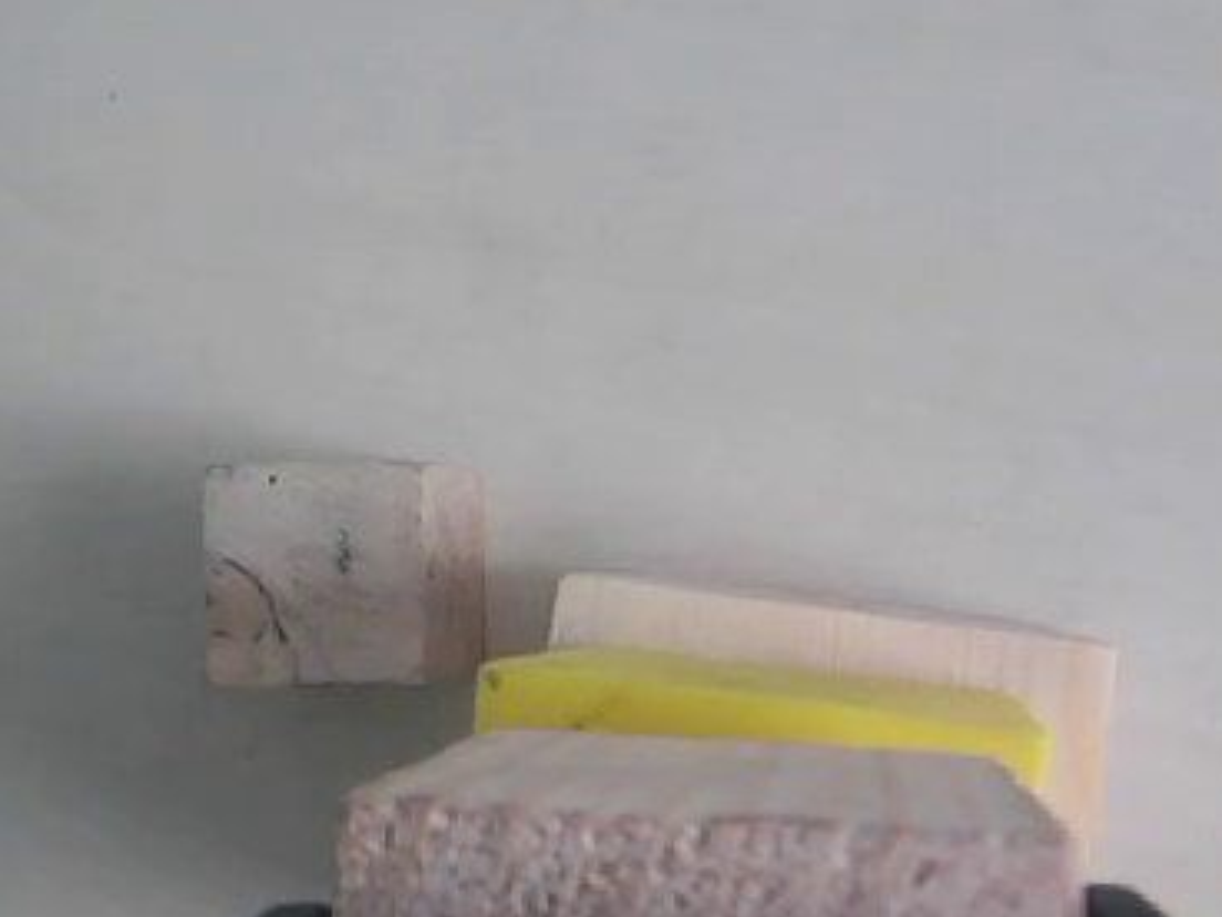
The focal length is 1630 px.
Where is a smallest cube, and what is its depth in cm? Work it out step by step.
Location: (340, 563)
Edge pixels: (208, 575), (483, 568)
Size in pixels = sqrt((483 - 208)^2 + (575 - 568)^2) = 275 px
Real size ≈ 5.0 cm
Depth = focal length * real size / size in pixels = 1630 * 5.0 / 275 = 29.6 cm
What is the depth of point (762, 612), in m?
0.233
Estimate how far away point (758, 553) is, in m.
0.312
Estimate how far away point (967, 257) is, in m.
0.306
